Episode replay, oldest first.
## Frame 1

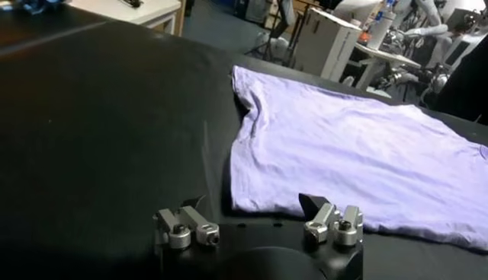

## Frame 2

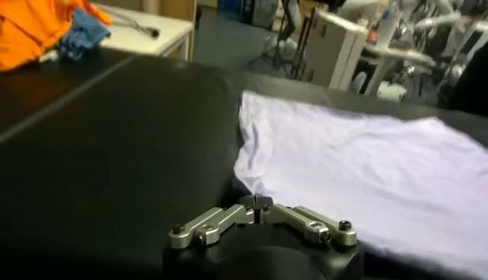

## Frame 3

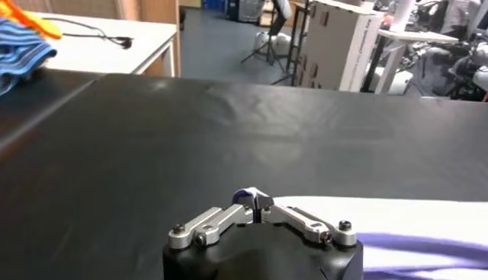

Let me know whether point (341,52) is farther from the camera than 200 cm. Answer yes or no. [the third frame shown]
No.
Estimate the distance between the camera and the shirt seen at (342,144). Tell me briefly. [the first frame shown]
About 39.4 cm.
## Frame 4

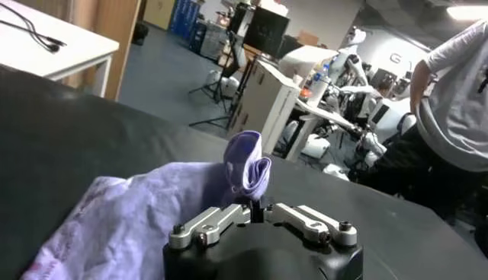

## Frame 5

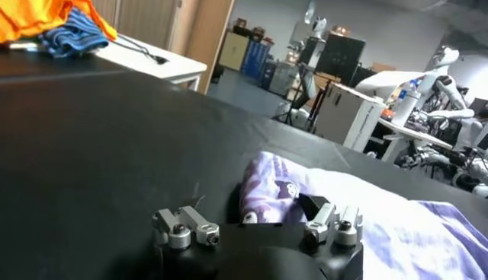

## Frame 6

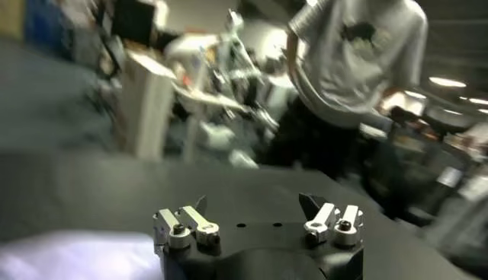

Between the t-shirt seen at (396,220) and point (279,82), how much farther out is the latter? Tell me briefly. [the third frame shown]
Roughly 251.5 cm farther from the camera.
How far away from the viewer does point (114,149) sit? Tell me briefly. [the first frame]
26.0 cm.
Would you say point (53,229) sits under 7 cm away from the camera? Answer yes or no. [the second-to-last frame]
No.
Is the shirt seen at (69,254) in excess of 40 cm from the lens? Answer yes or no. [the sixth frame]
No.
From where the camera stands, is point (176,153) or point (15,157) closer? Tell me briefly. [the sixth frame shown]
Closer: point (15,157)
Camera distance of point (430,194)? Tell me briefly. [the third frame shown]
Depth: 28.5 cm.
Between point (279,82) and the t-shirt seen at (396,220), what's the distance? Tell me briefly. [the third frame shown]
They're about 263.1 cm apart.
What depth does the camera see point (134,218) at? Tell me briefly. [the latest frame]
About 32.8 cm.
